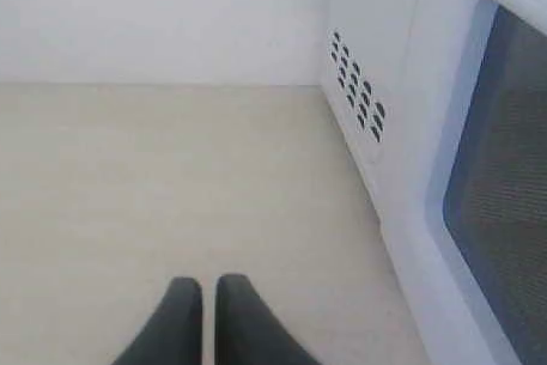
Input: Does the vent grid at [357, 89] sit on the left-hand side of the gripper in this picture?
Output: no
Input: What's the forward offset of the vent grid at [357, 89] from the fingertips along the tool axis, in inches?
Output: 14.3 inches
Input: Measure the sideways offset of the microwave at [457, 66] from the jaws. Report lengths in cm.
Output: right 11.8 centimetres
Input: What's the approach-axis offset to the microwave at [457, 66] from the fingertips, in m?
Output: 0.187 metres
